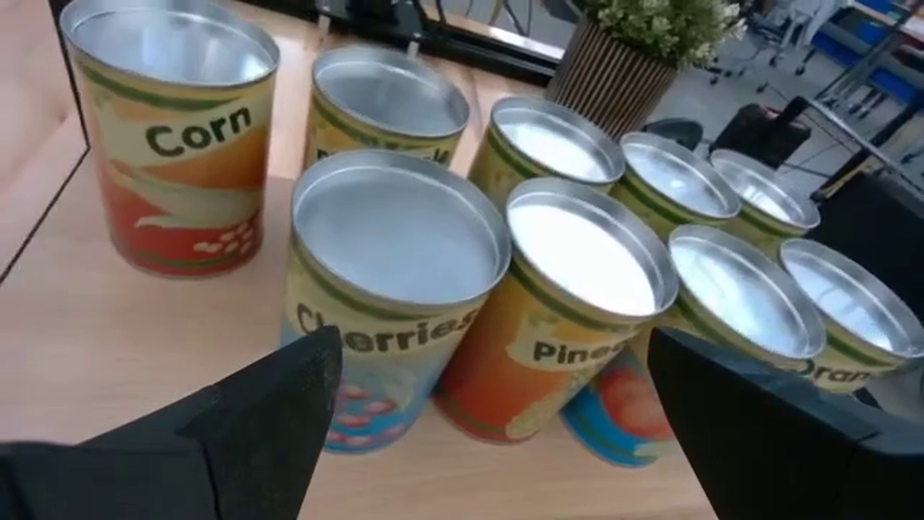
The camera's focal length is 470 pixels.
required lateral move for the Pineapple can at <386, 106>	left
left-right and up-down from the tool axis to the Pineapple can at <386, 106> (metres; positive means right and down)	-0.040, -0.048
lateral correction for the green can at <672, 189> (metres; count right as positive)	+0.090
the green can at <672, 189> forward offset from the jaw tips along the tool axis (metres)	0.124
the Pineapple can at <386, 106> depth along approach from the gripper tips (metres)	0.105
